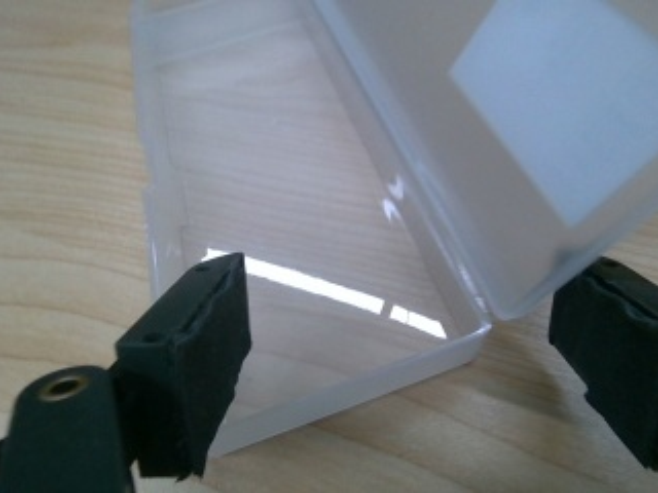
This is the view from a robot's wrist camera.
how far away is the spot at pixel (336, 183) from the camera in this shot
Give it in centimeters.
Roughly 14.8 centimeters.

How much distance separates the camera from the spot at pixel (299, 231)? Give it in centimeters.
The camera is 14.0 centimeters from the spot at pixel (299, 231).

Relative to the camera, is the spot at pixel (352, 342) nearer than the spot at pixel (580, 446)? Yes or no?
No

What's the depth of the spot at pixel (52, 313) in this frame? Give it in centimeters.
13.8 centimeters.

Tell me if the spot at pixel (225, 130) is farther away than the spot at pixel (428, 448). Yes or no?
Yes

